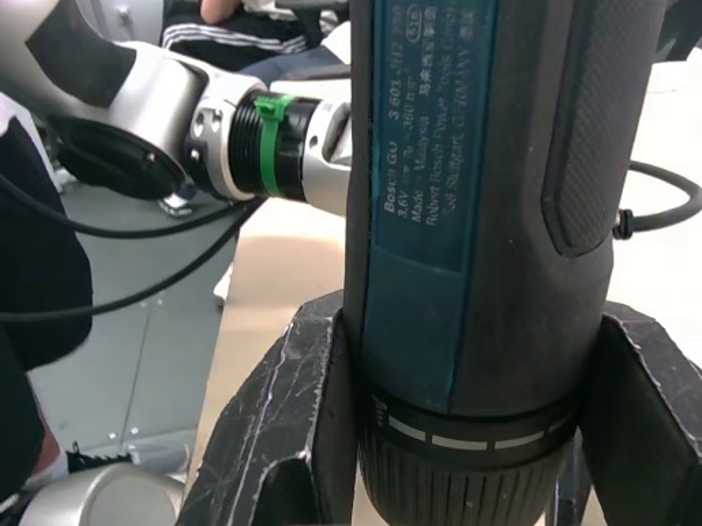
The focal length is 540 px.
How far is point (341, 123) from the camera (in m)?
0.259
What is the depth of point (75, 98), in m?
0.244
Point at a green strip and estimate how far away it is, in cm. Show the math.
Location: (269, 106)
Endpoints: (275, 96), (275, 195)
Apparent span = 195 - 96 = 99 px
True span: about 4.9 cm
Depth = focal length * true span / apparent span = 540 * 4.9 / 99 = 26.7 cm
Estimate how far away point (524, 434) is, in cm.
7.4
